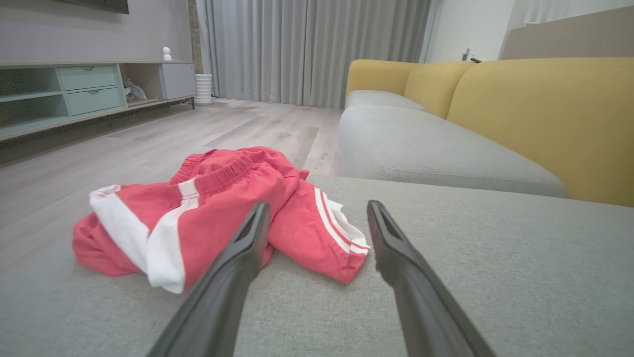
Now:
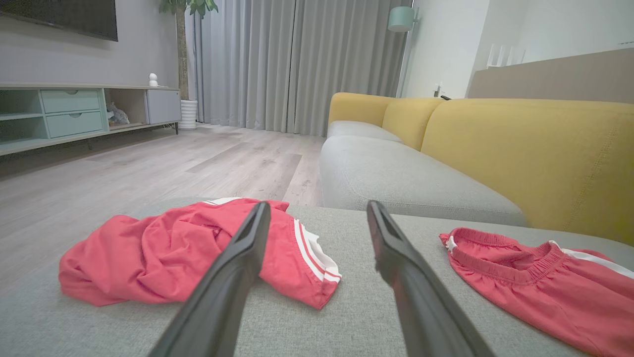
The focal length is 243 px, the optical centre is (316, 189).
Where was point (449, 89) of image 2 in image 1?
[480, 50]
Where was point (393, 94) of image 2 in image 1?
[416, 59]
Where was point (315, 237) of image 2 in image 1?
[339, 206]
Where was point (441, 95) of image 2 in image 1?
[470, 58]
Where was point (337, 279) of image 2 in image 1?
[365, 251]
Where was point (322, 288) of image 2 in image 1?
[349, 261]
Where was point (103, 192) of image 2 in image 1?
[125, 168]
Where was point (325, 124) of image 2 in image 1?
[342, 95]
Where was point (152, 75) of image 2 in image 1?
[166, 49]
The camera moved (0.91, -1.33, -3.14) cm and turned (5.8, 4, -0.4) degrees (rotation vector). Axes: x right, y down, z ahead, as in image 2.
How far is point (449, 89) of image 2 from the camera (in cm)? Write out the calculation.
Match in image 1: (480, 50)
Lens distortion: small
Without the rotation = (480, 50) rotated by (-5.8, -4, 0.4) degrees = (450, 87)
Shift in y = 87 − 89 = -2 px, too small to triangulate
Estimated depth ≈ 196.5 cm
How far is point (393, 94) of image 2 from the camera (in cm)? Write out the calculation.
Match in image 1: (416, 59)
Lens distortion: small
Without the rotation = (416, 59) rotated by (-5.8, -4, 0.4) degrees = (393, 92)
Shift in y = 92 − 94 = -2 px, too small to triangulate
Estimated depth ≈ 352.9 cm
